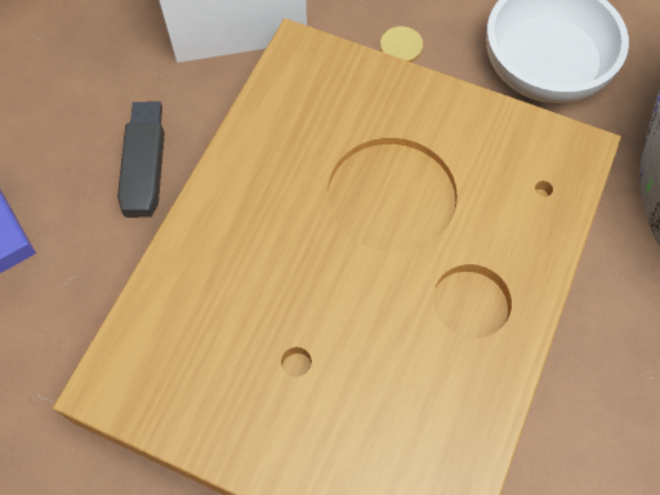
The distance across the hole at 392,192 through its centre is 4.8 cm.
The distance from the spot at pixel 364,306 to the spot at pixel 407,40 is 13.9 cm.
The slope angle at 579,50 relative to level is 0°.
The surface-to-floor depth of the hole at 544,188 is 0.7 cm.
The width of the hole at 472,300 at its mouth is 2.7 cm.
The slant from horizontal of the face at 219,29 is 90°.
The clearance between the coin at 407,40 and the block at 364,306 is 1.7 cm.
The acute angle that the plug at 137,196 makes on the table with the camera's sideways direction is 89°.
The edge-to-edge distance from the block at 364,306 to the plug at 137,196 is 1.5 cm.
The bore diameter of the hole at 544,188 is 0.7 cm.
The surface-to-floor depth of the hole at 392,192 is 0.5 cm.
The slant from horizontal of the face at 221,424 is 0°.
